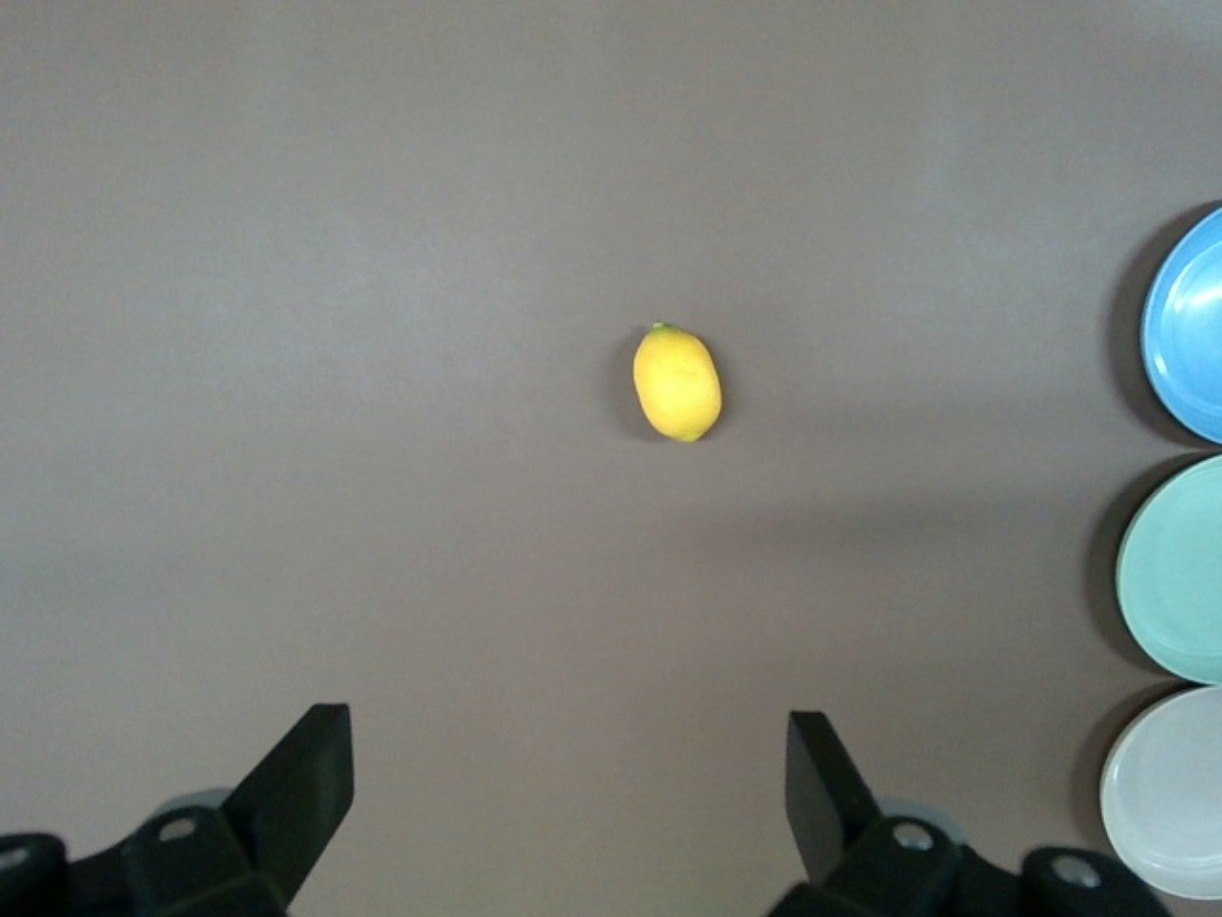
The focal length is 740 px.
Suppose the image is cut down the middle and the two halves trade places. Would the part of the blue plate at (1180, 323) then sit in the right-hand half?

No

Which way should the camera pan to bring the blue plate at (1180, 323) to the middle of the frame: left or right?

Right

